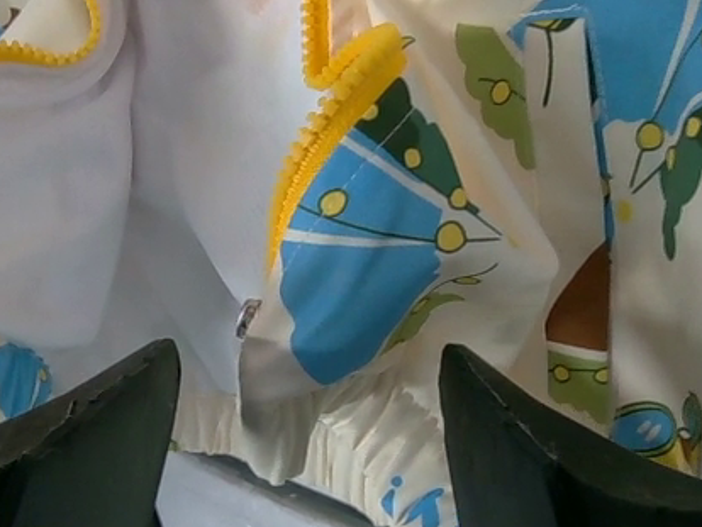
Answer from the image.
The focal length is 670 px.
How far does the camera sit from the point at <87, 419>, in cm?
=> ~9.7 cm
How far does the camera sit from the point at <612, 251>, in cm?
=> ~16.3 cm
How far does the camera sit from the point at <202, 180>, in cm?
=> ~26.2 cm
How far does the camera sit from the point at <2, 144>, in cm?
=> ~21.1 cm
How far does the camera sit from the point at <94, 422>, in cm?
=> ~9.9 cm
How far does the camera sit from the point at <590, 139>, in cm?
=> ~15.6 cm
